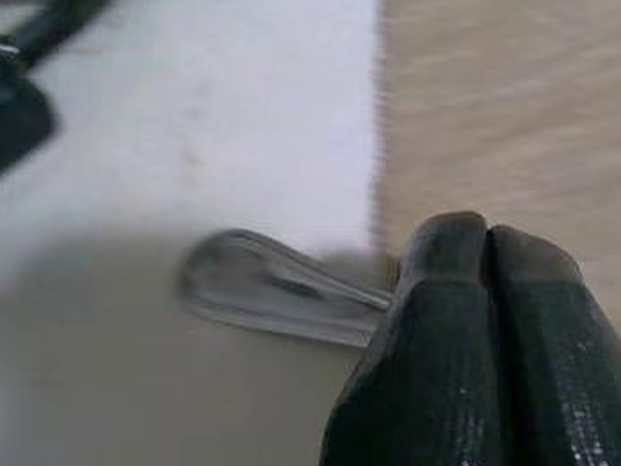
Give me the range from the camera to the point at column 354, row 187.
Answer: Its depth is about 16.8 centimetres.
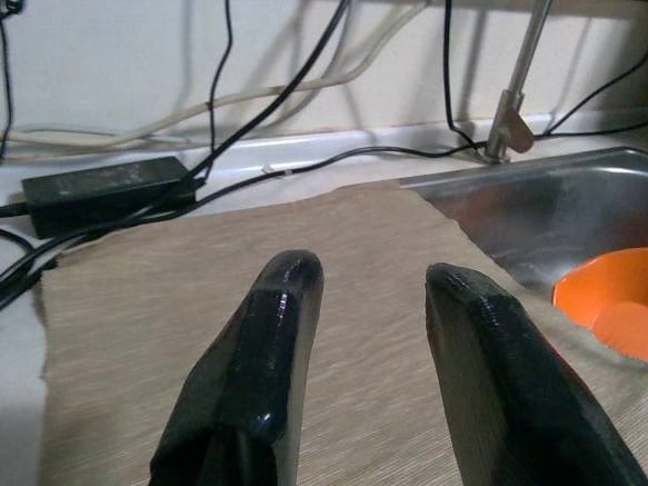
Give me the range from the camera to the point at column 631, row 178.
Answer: Its depth is about 63.5 centimetres.
